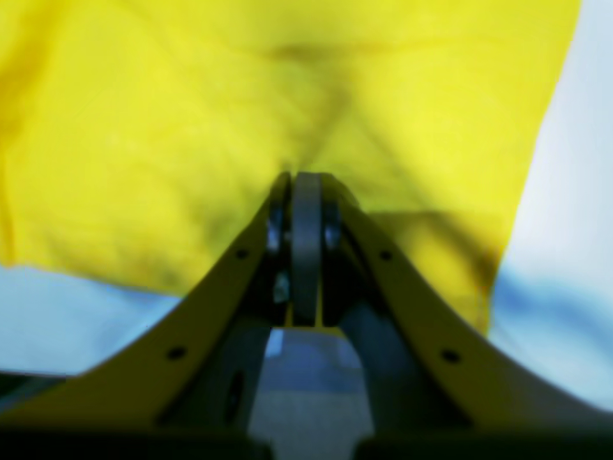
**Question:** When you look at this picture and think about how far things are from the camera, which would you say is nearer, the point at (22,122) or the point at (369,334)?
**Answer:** The point at (369,334).

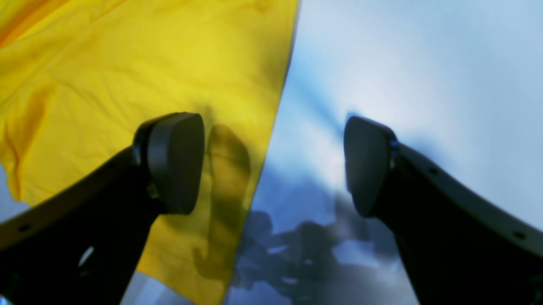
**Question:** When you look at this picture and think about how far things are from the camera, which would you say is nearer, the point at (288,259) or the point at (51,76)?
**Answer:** The point at (288,259).

